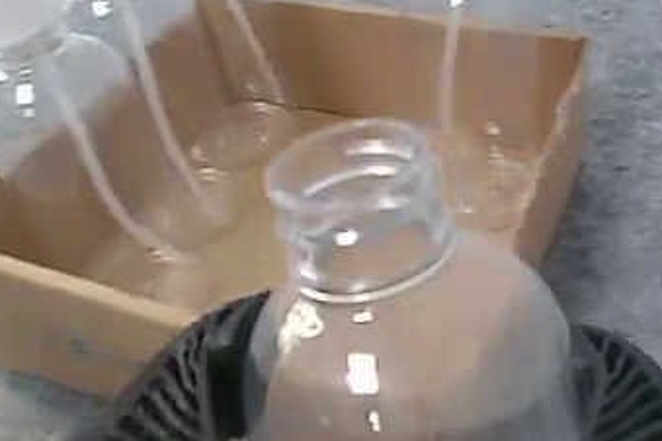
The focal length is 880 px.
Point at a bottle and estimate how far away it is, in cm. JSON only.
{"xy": [411, 408], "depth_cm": 10.5}
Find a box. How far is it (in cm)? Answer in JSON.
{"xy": [350, 61], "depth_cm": 34.7}
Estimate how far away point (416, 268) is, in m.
0.11
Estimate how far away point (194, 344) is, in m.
0.11
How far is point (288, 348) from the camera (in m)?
0.11
